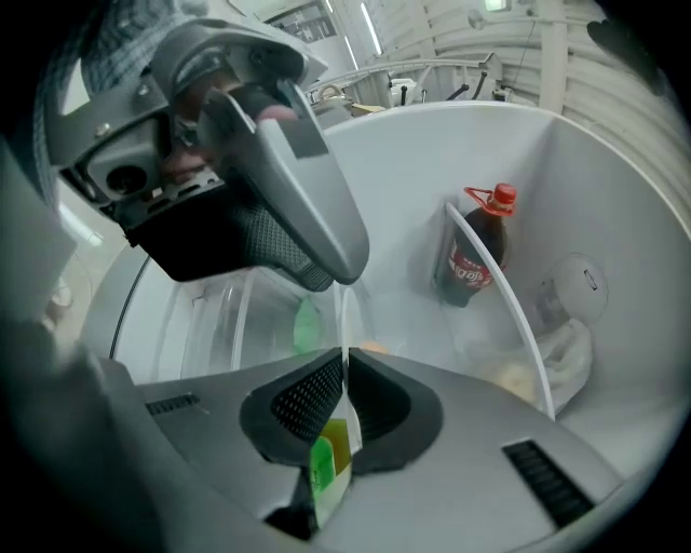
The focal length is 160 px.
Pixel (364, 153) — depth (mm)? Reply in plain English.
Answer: Pixel (364, 153) has a depth from the camera of 164 millimeters.
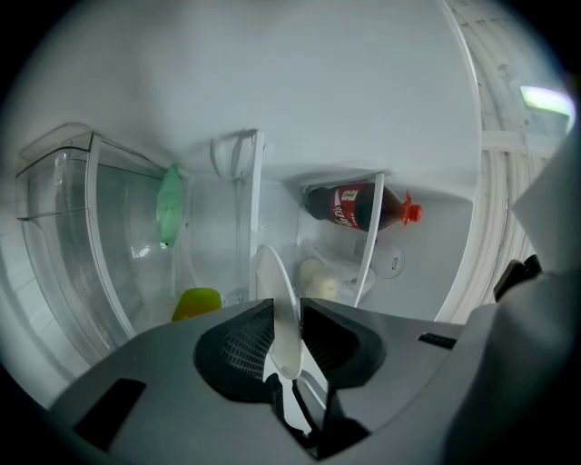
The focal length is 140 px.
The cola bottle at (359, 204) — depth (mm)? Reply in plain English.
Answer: The cola bottle at (359, 204) has a depth from the camera of 245 millimeters.
